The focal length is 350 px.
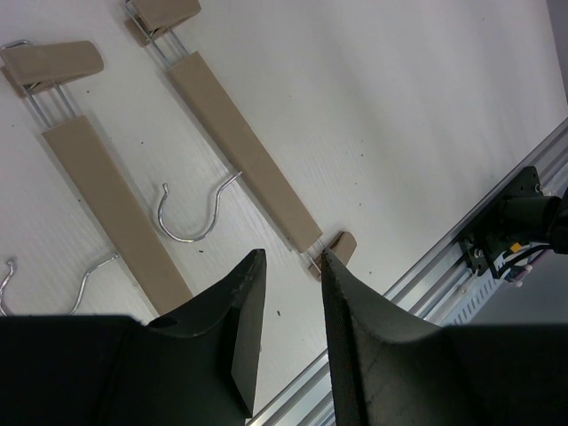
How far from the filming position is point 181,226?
27.5cm

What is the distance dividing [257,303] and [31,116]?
0.706 feet

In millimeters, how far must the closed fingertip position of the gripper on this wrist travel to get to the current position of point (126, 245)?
150

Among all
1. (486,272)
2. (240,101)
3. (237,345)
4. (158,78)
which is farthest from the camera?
(486,272)

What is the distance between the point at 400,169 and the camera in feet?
1.289

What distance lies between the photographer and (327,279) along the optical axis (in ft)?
0.375

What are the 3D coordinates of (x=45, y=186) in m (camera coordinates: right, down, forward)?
(-0.163, -0.018, 0.229)

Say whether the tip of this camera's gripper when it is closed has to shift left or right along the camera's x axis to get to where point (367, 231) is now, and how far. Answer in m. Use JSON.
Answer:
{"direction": "right", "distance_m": 0.084}

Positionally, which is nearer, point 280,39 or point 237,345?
point 237,345

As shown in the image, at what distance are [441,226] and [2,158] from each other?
43.5cm

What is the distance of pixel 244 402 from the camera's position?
3.36 inches

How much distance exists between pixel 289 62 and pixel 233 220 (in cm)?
15.3

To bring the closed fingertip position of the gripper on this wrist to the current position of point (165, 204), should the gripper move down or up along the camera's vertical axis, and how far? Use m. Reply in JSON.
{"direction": "up", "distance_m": 0.026}

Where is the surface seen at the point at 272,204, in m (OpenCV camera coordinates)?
(-0.013, -0.008, 0.300)

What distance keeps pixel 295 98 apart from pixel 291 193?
90 mm

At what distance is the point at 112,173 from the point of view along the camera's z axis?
236 millimetres

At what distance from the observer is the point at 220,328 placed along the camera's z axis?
0.068m

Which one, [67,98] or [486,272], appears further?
[486,272]

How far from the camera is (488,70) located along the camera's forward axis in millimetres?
469

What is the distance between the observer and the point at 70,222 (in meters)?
0.237

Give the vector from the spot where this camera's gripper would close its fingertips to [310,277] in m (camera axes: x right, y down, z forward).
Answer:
(0.020, 0.043, 0.190)

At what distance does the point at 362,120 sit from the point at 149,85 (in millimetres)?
209

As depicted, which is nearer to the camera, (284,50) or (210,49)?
(210,49)

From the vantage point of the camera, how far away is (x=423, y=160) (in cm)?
41.2

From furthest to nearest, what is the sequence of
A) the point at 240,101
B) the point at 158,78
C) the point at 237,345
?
the point at 240,101 → the point at 158,78 → the point at 237,345

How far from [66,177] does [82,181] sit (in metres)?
0.016

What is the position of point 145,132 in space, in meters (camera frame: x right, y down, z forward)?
(-0.107, -0.061, 0.259)
